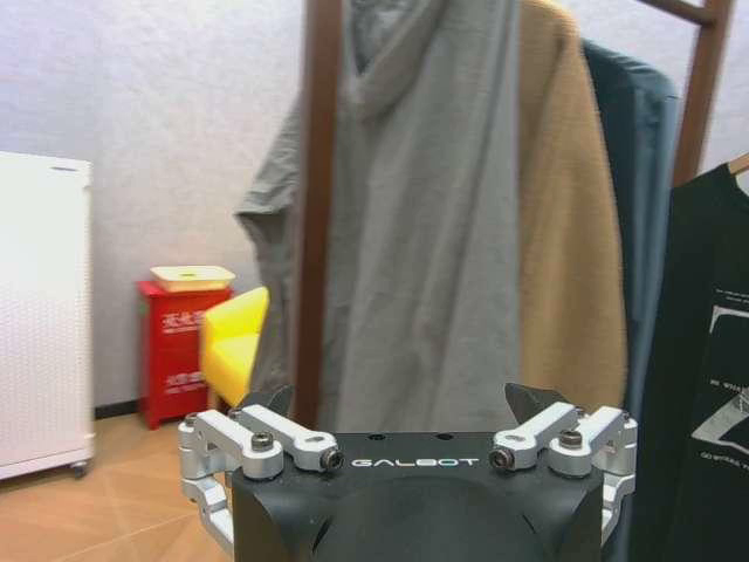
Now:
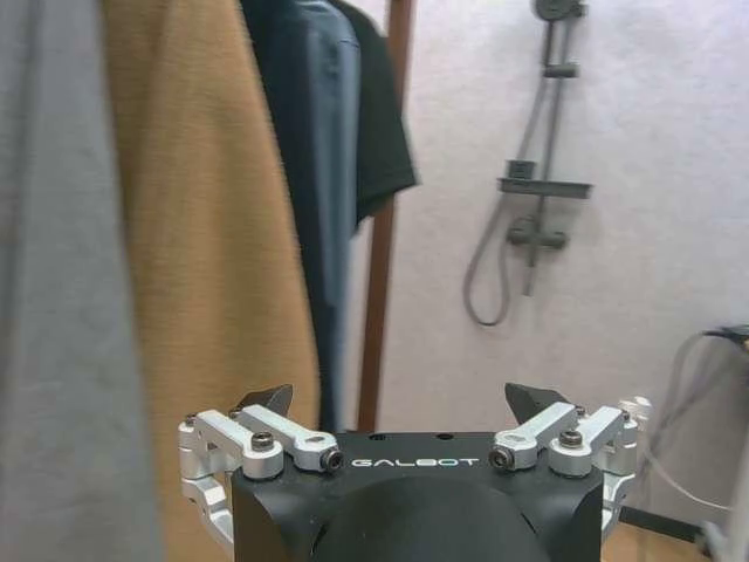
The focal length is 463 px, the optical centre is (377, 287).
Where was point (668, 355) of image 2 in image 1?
out of view
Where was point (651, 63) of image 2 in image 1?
out of view
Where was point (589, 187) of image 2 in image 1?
hidden
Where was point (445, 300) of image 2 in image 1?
hidden
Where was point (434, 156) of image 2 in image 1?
hidden
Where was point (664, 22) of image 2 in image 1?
out of view
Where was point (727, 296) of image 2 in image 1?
out of view
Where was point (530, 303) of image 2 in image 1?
hidden
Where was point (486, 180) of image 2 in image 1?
hidden
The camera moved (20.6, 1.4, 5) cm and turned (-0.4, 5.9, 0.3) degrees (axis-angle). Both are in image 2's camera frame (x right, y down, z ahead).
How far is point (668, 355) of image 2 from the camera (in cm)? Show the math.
In image 1: out of view, so can't triangulate
Estimated depth ≈ 149.2 cm
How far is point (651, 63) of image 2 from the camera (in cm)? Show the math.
In image 1: out of view, so can't triangulate
Estimated depth ≈ 140.7 cm
